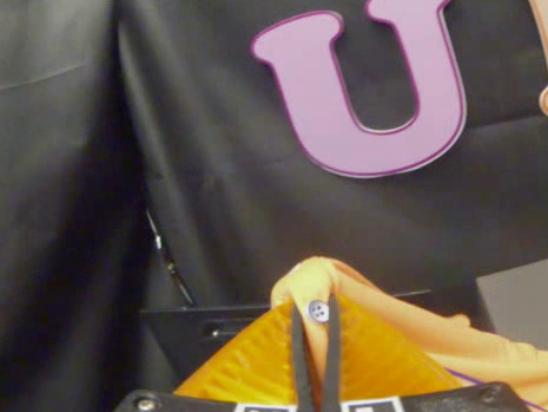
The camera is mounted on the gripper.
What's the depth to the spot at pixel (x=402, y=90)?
48.4 cm
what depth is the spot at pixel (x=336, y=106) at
52.8 cm
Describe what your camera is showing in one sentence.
A light orange cloth with a button is bunched up between my gripper's orange fingers, in front of a black backdrop with a purple letter U on it.
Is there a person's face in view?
No, there isn't.
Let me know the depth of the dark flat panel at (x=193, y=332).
41.4 cm
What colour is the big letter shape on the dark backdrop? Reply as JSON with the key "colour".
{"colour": "purple"}
